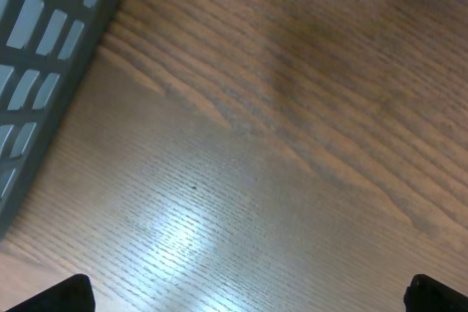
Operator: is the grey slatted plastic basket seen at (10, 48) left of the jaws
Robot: Yes
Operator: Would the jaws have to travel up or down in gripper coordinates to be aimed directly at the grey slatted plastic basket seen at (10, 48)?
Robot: In the tool frame, the vertical direction toward the grey slatted plastic basket seen at (10, 48) is up.
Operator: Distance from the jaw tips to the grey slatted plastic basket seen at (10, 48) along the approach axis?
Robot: The forward distance from the fingertips along the tool axis to the grey slatted plastic basket seen at (10, 48) is 95 millimetres.
